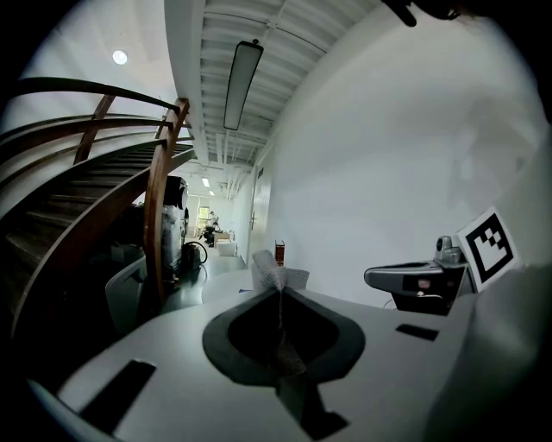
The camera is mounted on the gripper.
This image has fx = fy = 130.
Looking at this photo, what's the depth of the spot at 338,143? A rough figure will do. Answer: 0.6m.
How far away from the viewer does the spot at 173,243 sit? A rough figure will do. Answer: 1.5m.
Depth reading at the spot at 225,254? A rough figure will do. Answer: 3.6m.
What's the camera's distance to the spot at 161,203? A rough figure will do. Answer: 1.1m.
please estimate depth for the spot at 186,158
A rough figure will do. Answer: 1.9m.
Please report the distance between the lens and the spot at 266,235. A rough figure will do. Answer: 1.4m.
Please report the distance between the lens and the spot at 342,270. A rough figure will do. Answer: 0.5m.
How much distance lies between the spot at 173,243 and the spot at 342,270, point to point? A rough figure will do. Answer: 2.0m.
